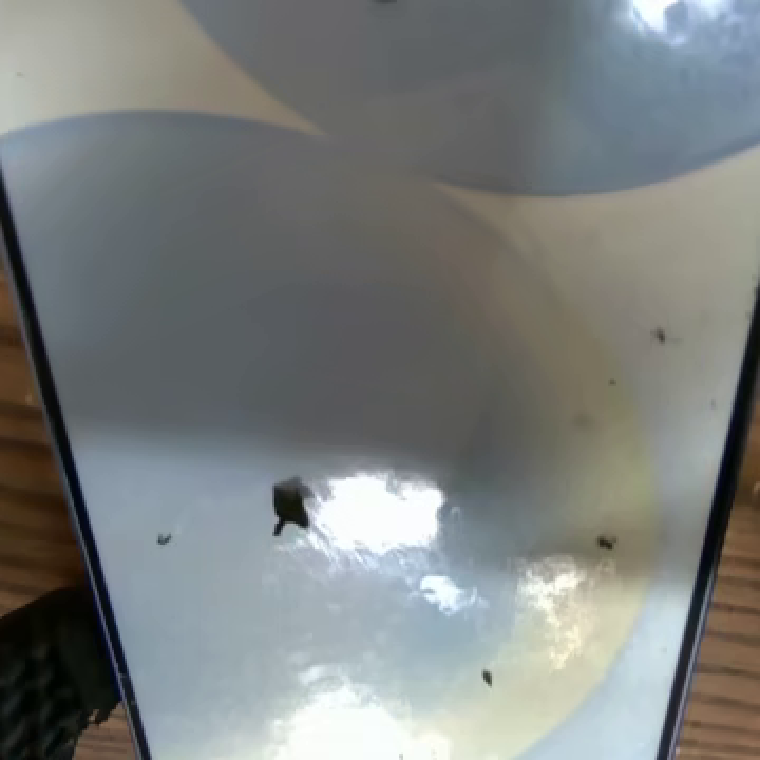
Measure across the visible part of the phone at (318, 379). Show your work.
True size: about 7.8 cm
Edge pixels: (36, 379), (756, 379)
Size in the image = 756 - 36 = 720 px
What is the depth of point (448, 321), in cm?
7.0
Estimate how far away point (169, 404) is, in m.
0.07
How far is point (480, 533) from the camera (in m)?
0.08
